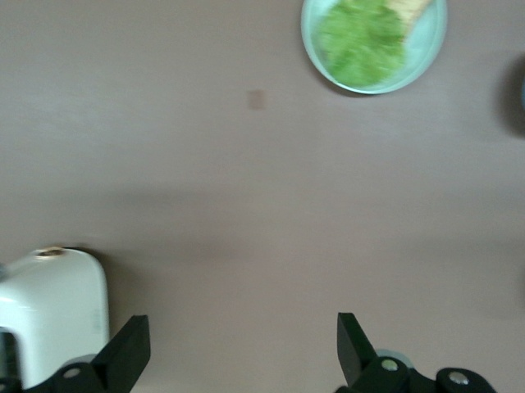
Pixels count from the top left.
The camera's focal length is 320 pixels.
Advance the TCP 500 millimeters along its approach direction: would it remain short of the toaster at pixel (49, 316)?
no

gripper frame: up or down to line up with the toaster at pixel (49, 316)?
down

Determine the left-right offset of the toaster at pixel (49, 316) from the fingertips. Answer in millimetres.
left by 281

